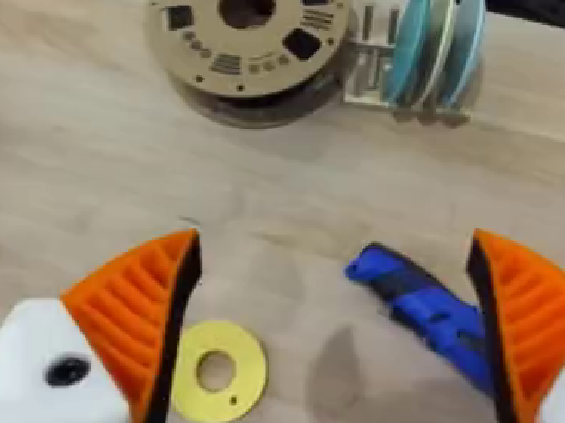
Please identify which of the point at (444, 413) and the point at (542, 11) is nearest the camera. Closer: the point at (444, 413)
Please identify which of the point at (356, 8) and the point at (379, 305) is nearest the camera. Closer: the point at (379, 305)
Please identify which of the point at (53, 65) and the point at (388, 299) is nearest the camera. Closer: the point at (388, 299)
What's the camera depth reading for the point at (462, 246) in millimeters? Roughly 525 millimetres.
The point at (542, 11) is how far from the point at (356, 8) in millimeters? About 1177 millimetres, straight-line.
